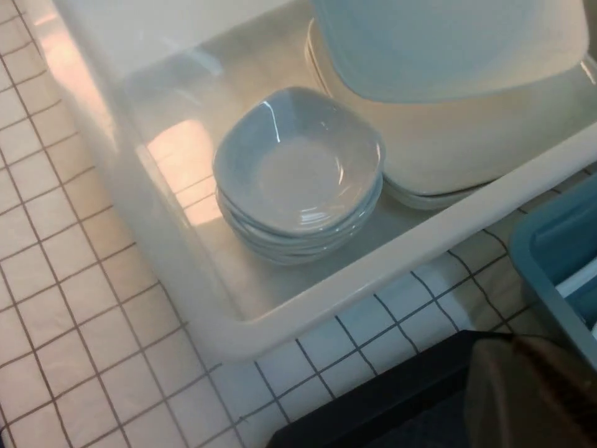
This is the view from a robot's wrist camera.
Pixel (262, 193) has a depth from the camera of 466 millimeters.
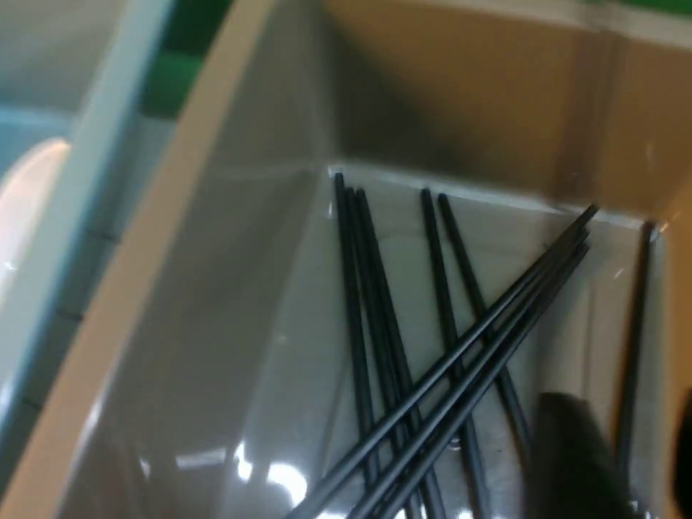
Pixel (321, 388) has a depth from the camera of 255 millimeters.
